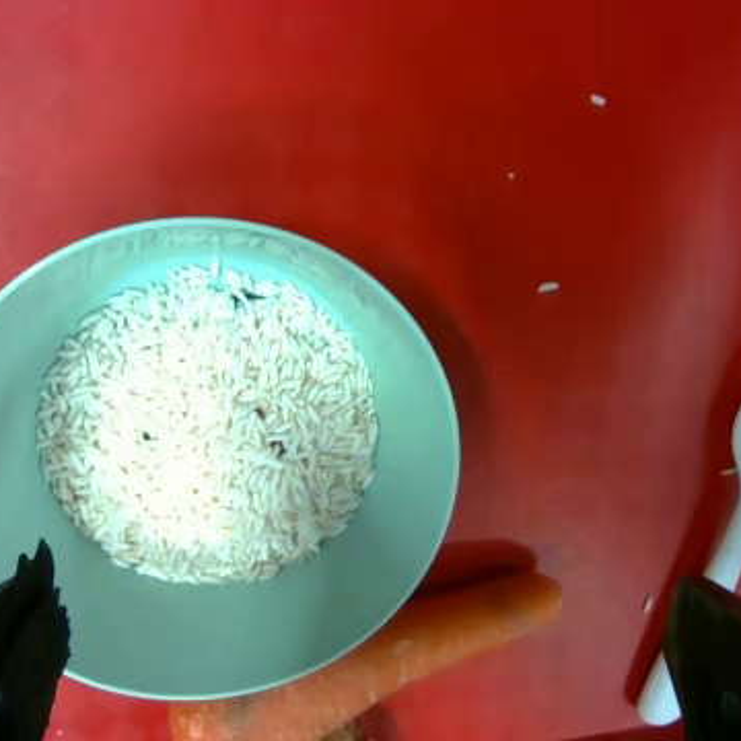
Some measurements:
Cam-frame gripper up/down to face the red tray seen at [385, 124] - up
end effector advance needed to reach the red tray - 12.5 cm
the red tray L-R distance from jaws - 0.6 cm right
